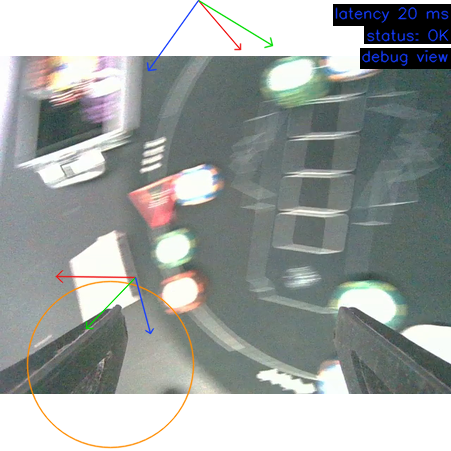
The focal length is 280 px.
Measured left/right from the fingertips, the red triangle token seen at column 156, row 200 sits 3.4 inches left.
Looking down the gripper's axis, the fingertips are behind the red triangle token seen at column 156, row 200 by 9.4 inches.
